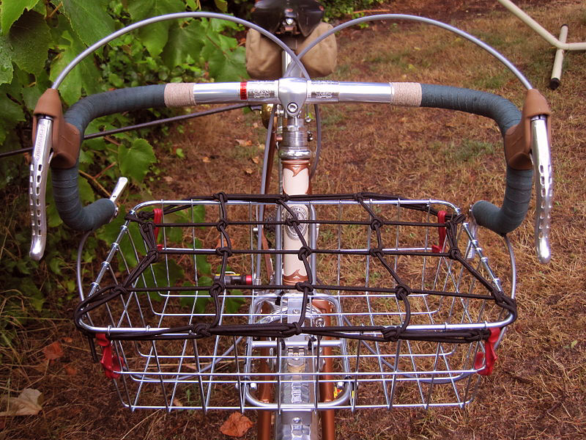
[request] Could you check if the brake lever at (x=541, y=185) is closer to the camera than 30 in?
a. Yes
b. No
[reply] a
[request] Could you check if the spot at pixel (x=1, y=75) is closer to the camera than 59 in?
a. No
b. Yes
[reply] b
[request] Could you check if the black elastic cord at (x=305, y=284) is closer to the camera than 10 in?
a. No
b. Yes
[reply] a
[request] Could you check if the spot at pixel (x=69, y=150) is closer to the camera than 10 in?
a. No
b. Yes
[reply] a
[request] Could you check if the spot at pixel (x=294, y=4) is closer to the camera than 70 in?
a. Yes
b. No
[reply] a
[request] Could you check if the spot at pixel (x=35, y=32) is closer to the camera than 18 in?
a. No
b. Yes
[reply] a
